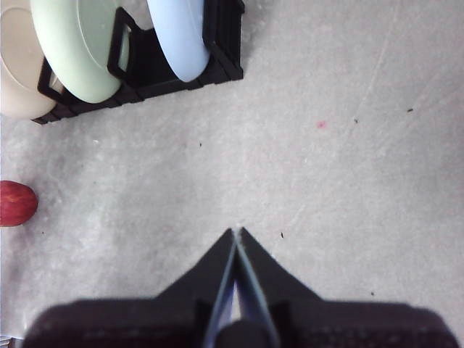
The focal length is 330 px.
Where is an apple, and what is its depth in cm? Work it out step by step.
Location: (16, 203)
Endpoints: (19, 183), (19, 225)
Apparent size = 225 - 183 = 42 px
Real size: about 6.5 cm
Depth = focal length * real size / apparent size = 330 * 6.5 / 42 = 51.1 cm
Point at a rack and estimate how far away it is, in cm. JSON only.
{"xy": [217, 65], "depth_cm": 41.2}
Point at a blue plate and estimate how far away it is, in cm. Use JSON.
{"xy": [177, 36], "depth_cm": 32.8}
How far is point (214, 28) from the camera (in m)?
0.37
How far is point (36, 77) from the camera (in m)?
0.49
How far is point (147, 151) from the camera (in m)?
0.47
